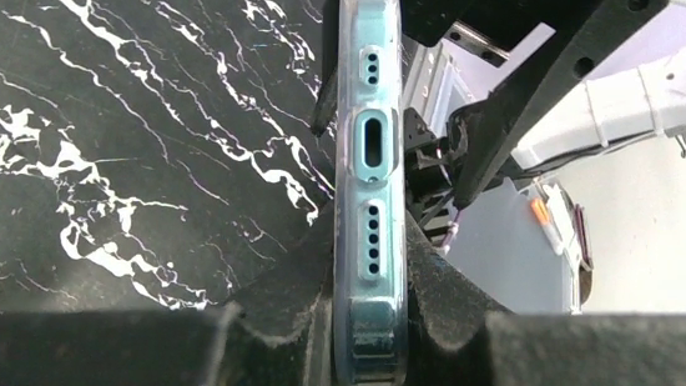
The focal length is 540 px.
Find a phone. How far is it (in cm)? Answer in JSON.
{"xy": [371, 207], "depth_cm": 8.8}
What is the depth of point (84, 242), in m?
0.329
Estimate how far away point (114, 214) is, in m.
0.350
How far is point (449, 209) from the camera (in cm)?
66.6
